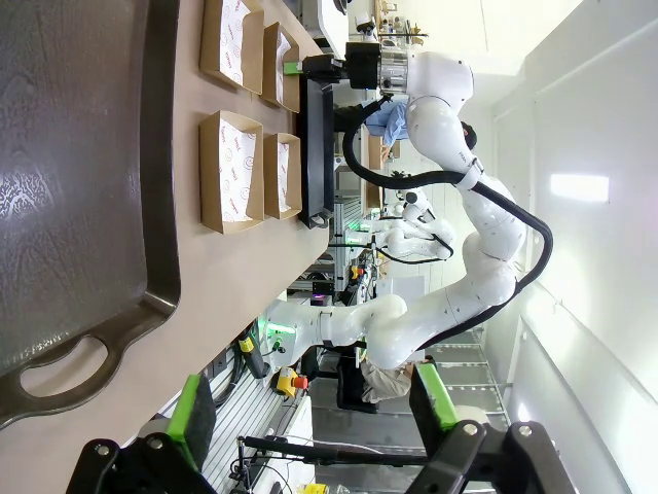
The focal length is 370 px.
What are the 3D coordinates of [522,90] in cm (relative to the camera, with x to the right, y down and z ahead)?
(247.6, -203.2, 384.8)

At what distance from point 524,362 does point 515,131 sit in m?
2.852

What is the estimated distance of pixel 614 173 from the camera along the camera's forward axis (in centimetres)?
216.1

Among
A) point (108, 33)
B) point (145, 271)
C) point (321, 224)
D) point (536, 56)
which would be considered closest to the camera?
point (108, 33)

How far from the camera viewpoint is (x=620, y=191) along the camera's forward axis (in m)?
2.090

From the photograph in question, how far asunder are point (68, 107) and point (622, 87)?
3.126m

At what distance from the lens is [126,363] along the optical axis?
0.293m

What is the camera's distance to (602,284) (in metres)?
2.312

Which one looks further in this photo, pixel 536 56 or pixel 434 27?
pixel 434 27

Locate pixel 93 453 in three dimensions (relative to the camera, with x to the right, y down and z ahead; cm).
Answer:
(-6.6, 5.7, 8.2)

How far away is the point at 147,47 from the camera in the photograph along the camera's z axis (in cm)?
28.4

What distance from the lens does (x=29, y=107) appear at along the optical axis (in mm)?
178

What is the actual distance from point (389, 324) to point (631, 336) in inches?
84.24

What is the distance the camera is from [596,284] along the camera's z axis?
7.870 feet

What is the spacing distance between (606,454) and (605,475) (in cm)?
16.6

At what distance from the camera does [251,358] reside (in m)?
0.870

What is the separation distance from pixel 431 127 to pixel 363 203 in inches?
78.81

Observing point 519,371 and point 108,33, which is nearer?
point 108,33

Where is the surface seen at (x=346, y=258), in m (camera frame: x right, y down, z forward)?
(0.172, 0.031, 2.636)

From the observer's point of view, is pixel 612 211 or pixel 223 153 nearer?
pixel 223 153

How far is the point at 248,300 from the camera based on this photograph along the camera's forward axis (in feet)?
1.889

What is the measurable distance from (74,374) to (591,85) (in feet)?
11.763

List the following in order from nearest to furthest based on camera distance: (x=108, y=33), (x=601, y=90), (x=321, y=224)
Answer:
(x=108, y=33)
(x=321, y=224)
(x=601, y=90)
